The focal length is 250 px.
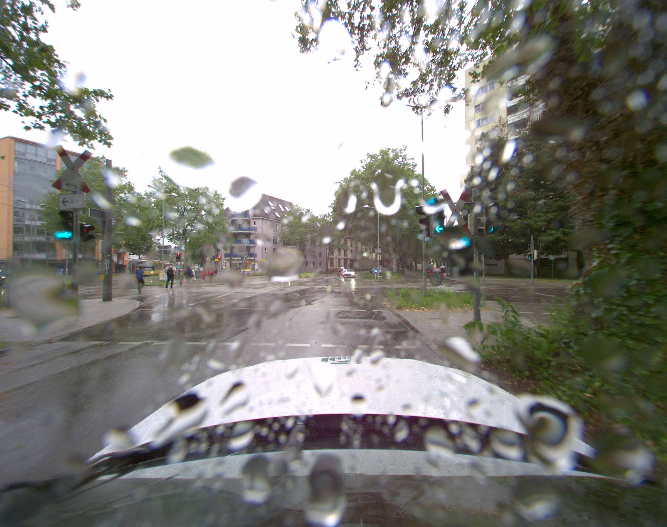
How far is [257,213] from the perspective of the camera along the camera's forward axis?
53.2 meters

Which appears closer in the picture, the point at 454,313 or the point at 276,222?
the point at 454,313

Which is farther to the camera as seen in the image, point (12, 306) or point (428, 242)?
point (12, 306)

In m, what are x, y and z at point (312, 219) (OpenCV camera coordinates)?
(-5.70, -9.19, 54.88)

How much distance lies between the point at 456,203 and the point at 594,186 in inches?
1035

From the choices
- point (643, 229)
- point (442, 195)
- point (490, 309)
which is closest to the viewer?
point (442, 195)

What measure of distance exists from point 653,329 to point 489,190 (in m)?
5.17

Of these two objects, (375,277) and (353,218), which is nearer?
(375,277)

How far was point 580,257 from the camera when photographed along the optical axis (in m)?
28.7

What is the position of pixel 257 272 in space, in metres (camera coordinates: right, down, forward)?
(-14.69, 1.93, 45.55)

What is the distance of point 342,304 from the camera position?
972 cm

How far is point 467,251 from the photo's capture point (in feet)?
127

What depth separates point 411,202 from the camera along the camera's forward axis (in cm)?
676

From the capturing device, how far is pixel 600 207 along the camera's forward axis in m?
23.1

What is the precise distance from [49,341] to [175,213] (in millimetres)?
39297

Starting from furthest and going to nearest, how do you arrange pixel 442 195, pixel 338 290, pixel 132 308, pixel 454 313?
pixel 338 290 → pixel 132 308 → pixel 454 313 → pixel 442 195

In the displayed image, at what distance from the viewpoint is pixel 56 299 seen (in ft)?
40.8

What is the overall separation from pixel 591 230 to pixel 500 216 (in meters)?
27.9

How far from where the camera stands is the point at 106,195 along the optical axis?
7.58m

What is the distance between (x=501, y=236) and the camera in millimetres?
6174

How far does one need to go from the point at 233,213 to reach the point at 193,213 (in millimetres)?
19431

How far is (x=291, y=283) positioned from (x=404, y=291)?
20.8 meters

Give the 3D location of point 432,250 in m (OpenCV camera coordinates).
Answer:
(2.53, -0.31, 6.72)
